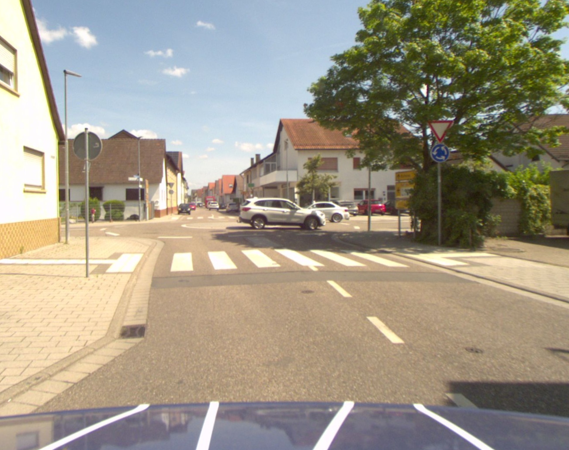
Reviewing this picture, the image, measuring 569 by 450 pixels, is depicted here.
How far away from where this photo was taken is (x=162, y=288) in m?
7.64

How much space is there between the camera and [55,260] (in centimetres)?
1021

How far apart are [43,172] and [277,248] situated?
27.0ft

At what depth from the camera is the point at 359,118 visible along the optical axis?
13.8 m

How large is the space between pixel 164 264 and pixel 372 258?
5.85 m

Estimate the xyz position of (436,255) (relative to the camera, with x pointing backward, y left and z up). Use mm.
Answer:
(-12681, -4238, -853)

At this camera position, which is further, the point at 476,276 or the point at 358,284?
the point at 476,276

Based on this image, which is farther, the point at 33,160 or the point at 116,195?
the point at 116,195

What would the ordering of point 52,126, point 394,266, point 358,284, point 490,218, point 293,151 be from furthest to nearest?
point 293,151 > point 490,218 > point 52,126 > point 394,266 > point 358,284

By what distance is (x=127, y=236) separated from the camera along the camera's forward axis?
17.9 meters

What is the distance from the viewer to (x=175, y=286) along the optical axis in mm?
7737

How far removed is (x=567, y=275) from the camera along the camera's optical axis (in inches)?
383

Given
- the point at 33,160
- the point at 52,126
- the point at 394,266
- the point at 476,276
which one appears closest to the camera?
the point at 476,276

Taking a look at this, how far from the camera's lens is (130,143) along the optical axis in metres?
38.9

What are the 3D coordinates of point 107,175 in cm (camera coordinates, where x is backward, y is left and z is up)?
(-3612, 1742, 482)

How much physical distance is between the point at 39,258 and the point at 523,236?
16.2 m

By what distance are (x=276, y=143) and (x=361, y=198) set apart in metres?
13.8

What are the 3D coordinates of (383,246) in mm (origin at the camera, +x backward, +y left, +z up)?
(-14697, -3198, -712)

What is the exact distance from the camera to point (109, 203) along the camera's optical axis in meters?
29.5

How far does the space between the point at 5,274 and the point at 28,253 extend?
2972mm

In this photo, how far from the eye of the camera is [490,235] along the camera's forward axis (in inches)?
612

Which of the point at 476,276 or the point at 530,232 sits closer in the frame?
the point at 476,276

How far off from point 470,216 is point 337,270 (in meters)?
5.92
